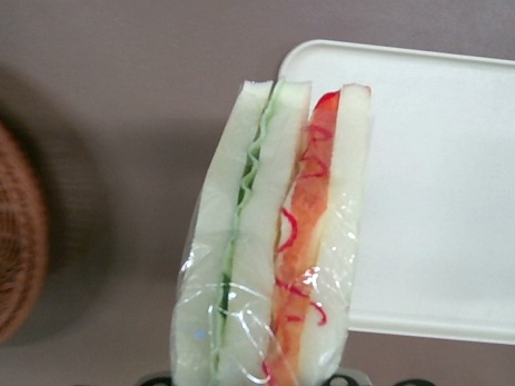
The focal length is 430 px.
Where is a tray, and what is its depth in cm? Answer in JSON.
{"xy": [513, 225], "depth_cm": 40.1}
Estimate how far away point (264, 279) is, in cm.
11.6
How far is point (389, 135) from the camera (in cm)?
37.7
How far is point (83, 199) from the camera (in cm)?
40.3
